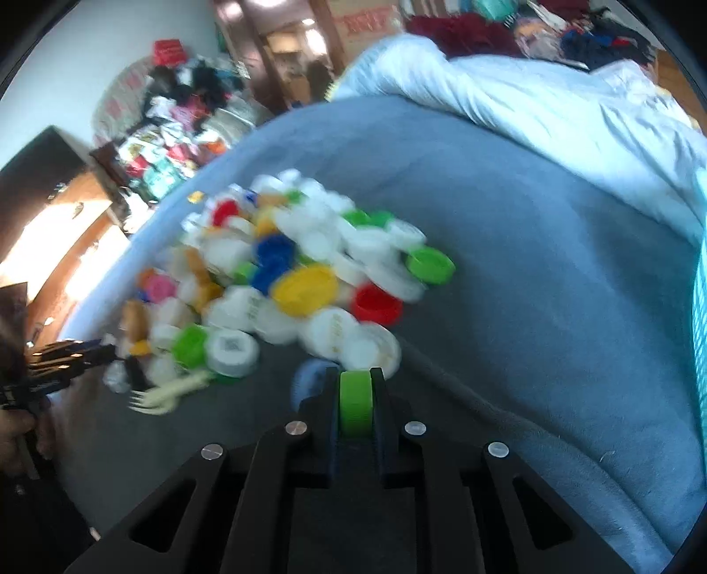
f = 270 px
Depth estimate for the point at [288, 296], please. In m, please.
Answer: Approx. 0.155m.
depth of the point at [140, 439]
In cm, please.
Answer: Approx. 13.4cm.
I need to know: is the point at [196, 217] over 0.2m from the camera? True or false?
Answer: True.
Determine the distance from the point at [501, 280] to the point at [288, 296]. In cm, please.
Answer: Approx. 14.1cm.
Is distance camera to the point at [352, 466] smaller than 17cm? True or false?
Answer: True.
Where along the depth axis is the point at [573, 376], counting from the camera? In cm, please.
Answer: Approx. 10.8cm.
